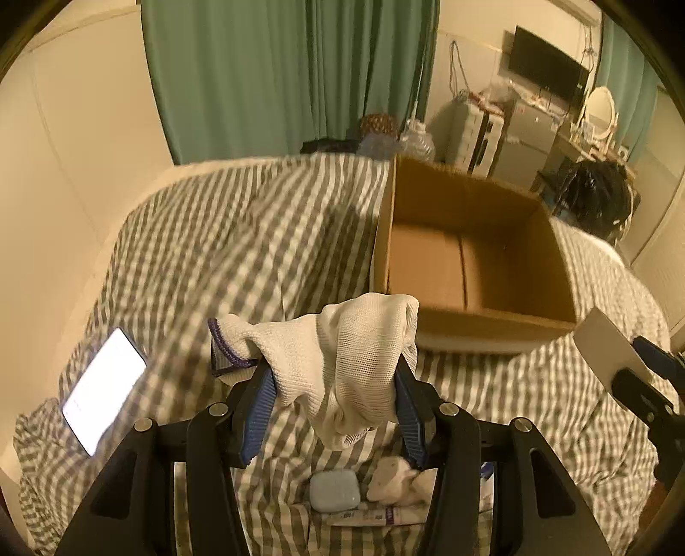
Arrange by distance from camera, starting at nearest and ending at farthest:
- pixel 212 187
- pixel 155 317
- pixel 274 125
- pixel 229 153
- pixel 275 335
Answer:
pixel 275 335 → pixel 155 317 → pixel 212 187 → pixel 229 153 → pixel 274 125

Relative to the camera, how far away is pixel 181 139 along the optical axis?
2.110 feet

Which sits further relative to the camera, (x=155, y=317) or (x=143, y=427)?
(x=155, y=317)

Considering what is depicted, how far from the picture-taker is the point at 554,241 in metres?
0.232

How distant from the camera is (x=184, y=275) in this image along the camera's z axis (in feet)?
0.903

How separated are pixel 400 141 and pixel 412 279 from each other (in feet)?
4.502

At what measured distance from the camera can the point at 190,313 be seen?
194 mm

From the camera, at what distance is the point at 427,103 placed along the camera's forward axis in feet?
5.105

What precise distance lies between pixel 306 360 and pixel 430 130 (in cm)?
223.9

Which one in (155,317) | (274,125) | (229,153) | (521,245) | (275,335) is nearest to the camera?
(275,335)

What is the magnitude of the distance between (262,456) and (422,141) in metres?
1.635

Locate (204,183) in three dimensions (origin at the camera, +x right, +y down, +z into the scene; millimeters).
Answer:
(-228, -196, 404)

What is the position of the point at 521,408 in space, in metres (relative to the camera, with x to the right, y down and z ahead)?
(0.226, 0.138, 0.233)

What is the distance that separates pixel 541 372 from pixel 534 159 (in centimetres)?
188.3

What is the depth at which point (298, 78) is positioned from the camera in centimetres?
137.4

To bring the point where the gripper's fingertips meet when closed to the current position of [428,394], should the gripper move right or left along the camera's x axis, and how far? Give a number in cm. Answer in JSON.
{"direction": "right", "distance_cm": 3.5}

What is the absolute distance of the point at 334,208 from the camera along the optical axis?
0.346 m

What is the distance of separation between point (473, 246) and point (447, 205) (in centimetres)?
8.0

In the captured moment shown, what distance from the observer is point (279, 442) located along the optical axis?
235mm

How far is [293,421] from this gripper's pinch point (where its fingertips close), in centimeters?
15.8

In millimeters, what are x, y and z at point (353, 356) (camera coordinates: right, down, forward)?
(9, 27, 110)

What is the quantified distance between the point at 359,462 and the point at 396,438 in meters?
0.045

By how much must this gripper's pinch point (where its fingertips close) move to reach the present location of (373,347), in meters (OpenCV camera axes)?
(0.018, -0.011, -0.020)

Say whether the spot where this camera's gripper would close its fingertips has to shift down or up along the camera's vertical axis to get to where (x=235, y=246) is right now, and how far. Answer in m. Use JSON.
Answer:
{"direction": "up", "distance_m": 0.080}

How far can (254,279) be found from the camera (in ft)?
0.749

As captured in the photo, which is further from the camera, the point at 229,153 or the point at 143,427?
the point at 229,153

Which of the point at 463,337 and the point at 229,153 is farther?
the point at 229,153
